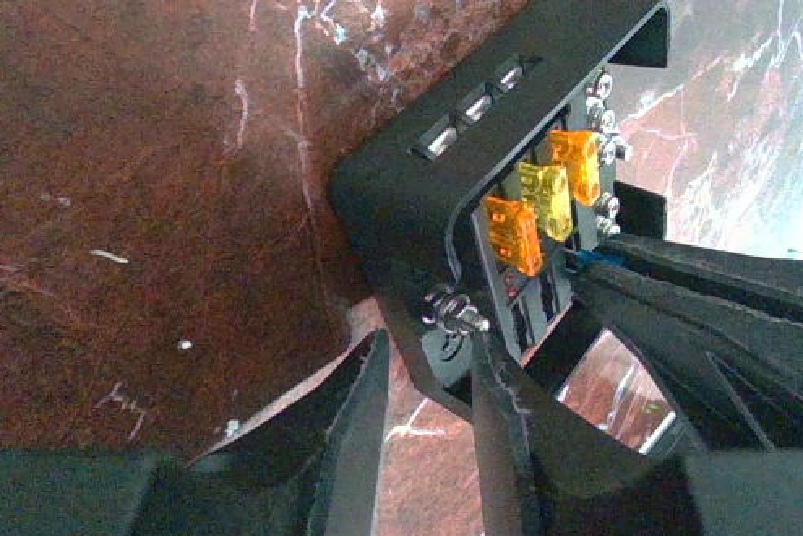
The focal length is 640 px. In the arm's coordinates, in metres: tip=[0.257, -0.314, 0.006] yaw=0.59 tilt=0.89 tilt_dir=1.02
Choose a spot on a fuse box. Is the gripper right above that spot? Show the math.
Fuse box: at (446, 179)
Where the gripper would land: (405, 338)
Error right in the image ≈ -0.002 m
Error up in the image ≈ 0.045 m
Image right, in the arm's axes = (cos(yaw), sin(yaw)) = (cos(0.59), sin(0.59)) = (0.831, 0.556)
Image up, in the arm's axes = (-sin(yaw), cos(yaw)) = (-0.556, 0.831)
Move = error right × image right + error up × image up = -0.002 × (0.831, 0.556) + 0.045 × (-0.556, 0.831) = (-0.027, 0.036) m
Goal = tip + move = (0.257, -0.314) + (-0.027, 0.036) = (0.230, -0.278) m
Length of the move = √((-0.027)² + 0.036²) = 0.045 m
Lined up (within 0.02 m)? 0.045 ≥ 0.02, so no
